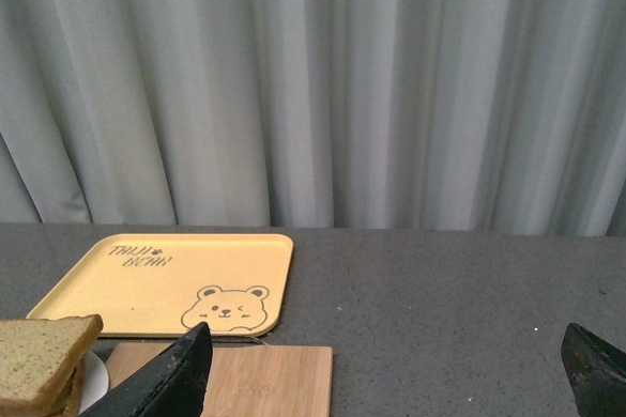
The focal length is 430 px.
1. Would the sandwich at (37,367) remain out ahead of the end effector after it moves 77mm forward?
yes
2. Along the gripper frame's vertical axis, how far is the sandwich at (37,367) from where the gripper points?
It's 204mm down.
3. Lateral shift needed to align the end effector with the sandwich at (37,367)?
That's 267mm to the left.
